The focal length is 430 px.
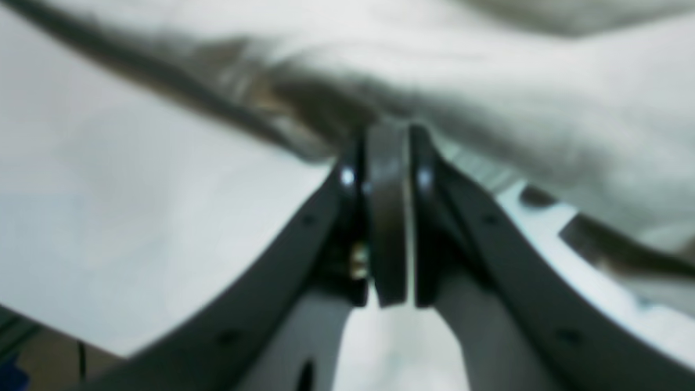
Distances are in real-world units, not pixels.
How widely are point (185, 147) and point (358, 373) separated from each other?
9.9 centimetres

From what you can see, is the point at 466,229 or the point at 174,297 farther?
the point at 174,297

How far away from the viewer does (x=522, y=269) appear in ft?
0.224

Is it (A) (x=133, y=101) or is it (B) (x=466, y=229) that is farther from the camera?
(A) (x=133, y=101)

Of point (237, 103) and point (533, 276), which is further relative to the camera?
point (237, 103)

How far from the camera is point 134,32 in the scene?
0.135 meters

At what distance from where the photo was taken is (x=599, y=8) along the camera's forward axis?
0.417 ft

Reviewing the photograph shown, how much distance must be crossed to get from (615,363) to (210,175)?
0.125 m

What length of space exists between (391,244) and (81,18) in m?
0.115

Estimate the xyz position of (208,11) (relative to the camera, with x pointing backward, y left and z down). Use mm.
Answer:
(-132, 40, -55)

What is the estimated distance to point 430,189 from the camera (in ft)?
0.309

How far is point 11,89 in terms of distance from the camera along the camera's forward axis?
0.140 m

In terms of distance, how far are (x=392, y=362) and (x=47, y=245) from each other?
0.122m

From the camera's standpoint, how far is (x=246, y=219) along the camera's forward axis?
0.485ft

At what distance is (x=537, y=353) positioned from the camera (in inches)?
2.12

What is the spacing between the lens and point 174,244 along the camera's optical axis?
0.151 meters

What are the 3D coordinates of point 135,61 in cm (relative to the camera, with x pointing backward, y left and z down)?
(-13.8, 6.3, -4.1)

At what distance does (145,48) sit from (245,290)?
0.099 meters

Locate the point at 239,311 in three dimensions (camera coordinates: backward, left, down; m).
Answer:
(-0.065, 0.015, 0.017)

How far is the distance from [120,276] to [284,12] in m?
0.102

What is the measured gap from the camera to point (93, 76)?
0.456 ft
